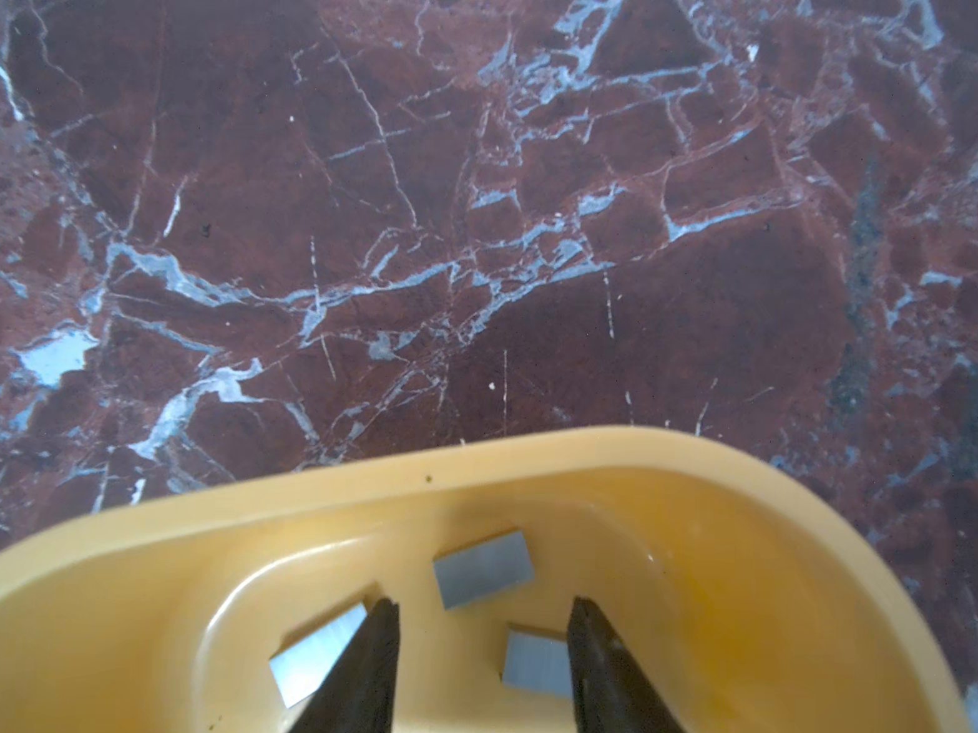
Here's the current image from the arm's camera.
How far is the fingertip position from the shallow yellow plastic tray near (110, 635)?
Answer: 7.5 cm
